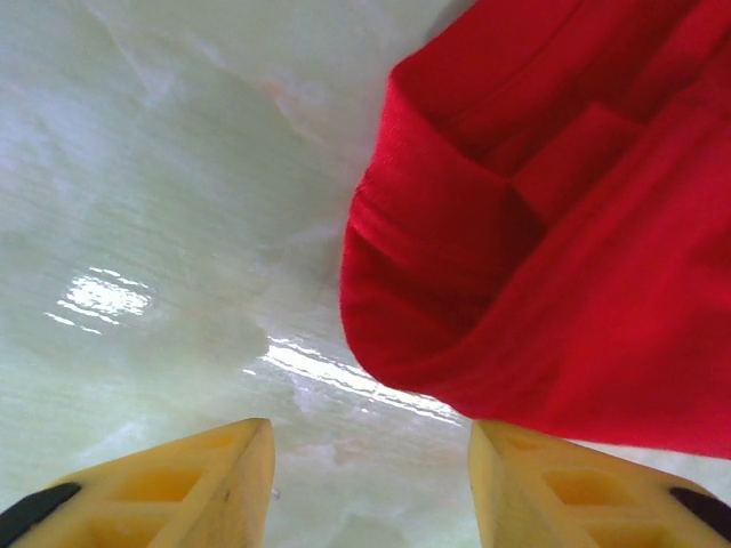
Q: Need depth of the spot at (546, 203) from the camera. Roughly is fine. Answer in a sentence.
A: Measured from the camera, the spot at (546, 203) is 10 cm away.
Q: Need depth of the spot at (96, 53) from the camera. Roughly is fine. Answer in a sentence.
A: Measured from the camera, the spot at (96, 53) is 8 cm away.
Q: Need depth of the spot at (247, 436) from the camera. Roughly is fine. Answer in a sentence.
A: Measured from the camera, the spot at (247, 436) is 8 cm away.
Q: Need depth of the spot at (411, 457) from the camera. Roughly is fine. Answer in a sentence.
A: Measured from the camera, the spot at (411, 457) is 13 cm away.
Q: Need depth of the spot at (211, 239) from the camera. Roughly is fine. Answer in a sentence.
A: Measured from the camera, the spot at (211, 239) is 10 cm away.
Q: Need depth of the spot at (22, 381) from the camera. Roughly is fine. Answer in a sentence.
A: Measured from the camera, the spot at (22, 381) is 10 cm away.
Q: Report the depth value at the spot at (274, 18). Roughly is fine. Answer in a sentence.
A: The range from the camera to the spot at (274, 18) is 9 cm.
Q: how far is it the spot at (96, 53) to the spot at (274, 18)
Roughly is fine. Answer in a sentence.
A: Between the spot at (96, 53) and the spot at (274, 18), the distance is 3 cm.
